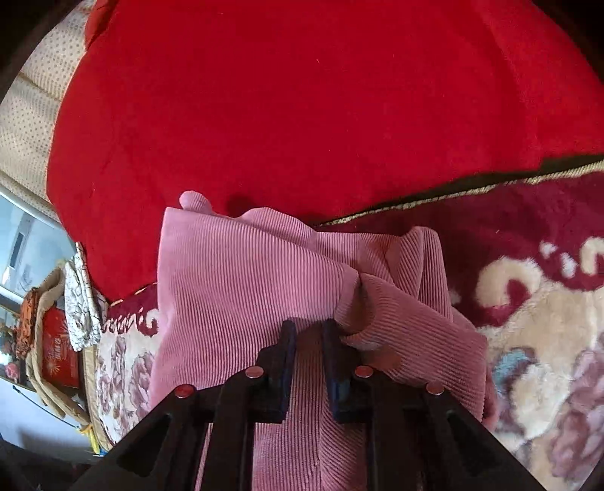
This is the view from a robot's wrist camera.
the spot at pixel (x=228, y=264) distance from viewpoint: 136 millimetres
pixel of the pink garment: (x=234, y=272)
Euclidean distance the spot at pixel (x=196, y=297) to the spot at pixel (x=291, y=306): 61 millimetres
